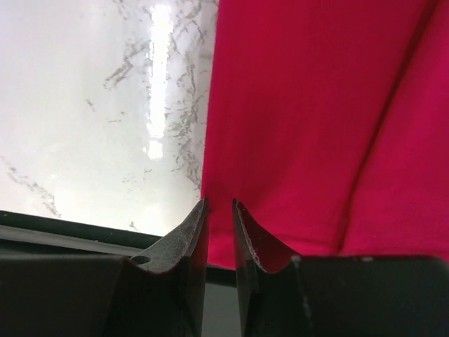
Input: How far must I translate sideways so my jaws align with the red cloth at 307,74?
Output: right by 4.2 cm
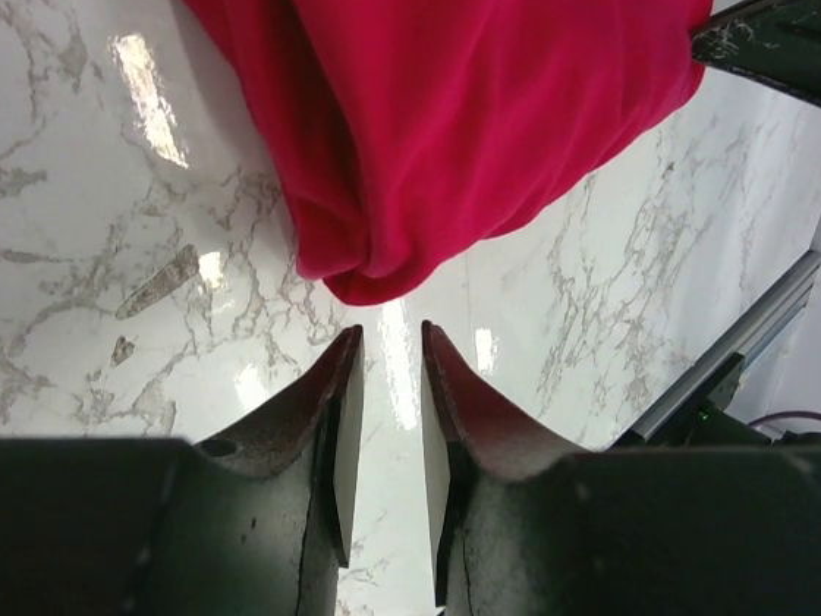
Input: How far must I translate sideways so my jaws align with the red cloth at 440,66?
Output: right by 1.3 cm
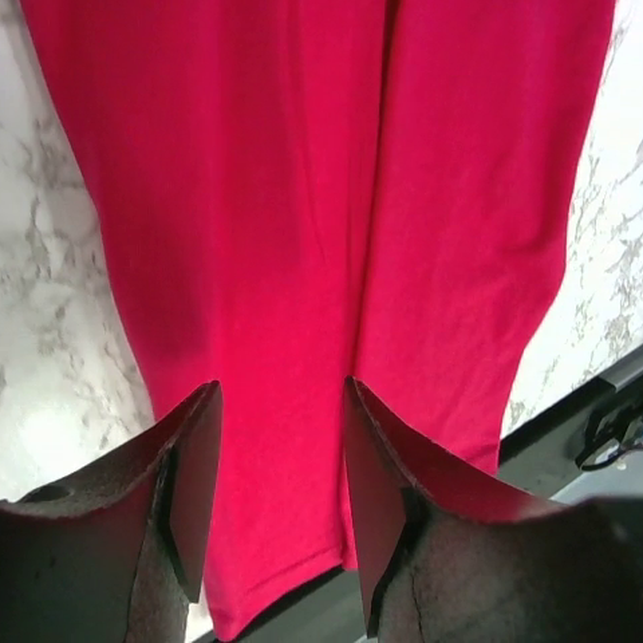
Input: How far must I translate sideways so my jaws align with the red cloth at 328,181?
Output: right by 1.6 cm
